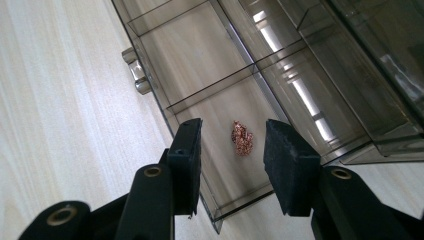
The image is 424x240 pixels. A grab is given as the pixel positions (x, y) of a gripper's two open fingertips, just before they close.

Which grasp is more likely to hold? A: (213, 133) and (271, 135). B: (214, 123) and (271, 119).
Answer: A

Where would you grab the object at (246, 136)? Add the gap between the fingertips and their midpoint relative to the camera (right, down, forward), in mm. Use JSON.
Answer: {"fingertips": [[216, 137], [268, 138]], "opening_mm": 35, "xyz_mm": [21, 12, 150]}

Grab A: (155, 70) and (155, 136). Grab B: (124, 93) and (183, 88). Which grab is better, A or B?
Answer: B

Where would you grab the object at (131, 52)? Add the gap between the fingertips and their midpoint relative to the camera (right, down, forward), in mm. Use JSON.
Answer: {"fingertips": [[128, 101], [173, 80]], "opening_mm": 35, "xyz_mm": [-44, -21, 156]}

